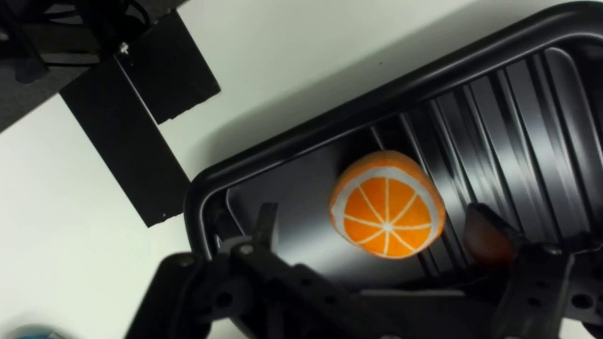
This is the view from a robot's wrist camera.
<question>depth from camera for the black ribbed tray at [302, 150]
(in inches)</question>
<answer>7.1 inches</answer>
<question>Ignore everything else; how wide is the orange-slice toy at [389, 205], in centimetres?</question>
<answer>5.6 centimetres</answer>
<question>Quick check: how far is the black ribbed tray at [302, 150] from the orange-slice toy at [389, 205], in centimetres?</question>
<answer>5.2 centimetres</answer>
